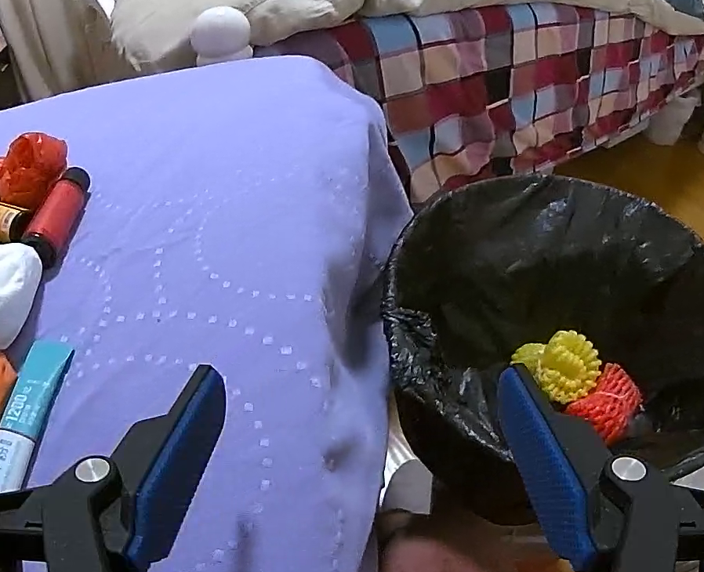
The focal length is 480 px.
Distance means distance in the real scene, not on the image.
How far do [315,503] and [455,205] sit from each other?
267 mm

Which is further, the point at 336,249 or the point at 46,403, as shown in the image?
the point at 336,249

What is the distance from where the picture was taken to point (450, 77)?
62.7cm

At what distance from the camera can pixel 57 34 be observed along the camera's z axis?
1.495 m

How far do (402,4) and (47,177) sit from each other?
463 millimetres

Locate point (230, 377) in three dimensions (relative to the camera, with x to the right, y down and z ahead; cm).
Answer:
(-4.4, 3.4, 17.1)

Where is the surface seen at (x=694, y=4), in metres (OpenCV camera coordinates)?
(0.945, -0.755, 0.904)

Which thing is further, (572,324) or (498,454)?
(572,324)

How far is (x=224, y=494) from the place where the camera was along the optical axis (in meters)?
0.141

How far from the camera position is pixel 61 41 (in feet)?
5.006

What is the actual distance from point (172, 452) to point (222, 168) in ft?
0.699

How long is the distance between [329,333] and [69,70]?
6.774ft

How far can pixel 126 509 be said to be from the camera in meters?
0.068

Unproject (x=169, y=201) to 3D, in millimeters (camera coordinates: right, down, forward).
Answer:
(-100, -45, 248)

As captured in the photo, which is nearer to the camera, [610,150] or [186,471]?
[186,471]

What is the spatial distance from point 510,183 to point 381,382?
201 mm

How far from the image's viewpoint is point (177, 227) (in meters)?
0.232

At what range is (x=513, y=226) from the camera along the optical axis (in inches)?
14.63

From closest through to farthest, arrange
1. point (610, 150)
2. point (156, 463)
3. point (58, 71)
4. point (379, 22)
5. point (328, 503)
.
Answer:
1. point (156, 463)
2. point (328, 503)
3. point (379, 22)
4. point (610, 150)
5. point (58, 71)

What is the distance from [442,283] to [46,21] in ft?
6.458

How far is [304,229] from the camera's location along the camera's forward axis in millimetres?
226

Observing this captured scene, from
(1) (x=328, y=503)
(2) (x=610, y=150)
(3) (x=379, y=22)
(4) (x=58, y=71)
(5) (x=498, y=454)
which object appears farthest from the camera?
(4) (x=58, y=71)

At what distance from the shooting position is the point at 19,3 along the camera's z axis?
1.298m
